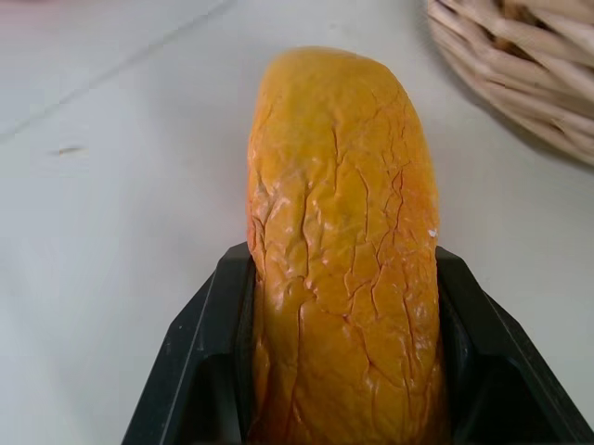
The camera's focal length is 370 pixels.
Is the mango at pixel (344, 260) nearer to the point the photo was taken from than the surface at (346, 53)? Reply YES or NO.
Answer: YES
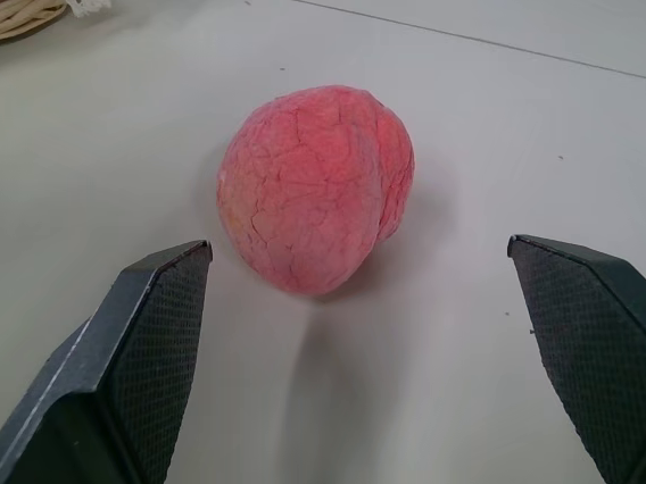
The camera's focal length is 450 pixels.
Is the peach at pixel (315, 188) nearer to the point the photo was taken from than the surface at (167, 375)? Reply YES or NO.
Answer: NO
